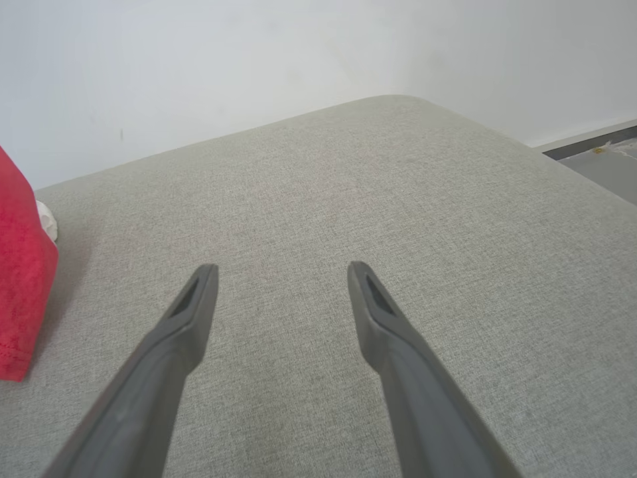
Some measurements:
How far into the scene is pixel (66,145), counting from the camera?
~54.4 centimeters
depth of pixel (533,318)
~18.5 centimeters
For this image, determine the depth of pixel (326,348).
~18.0 centimeters
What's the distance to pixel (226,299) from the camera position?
~20.9 centimeters
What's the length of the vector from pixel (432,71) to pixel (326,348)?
~66.9 centimeters
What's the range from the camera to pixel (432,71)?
~67.6 centimeters
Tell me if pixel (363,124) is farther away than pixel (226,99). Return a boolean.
false
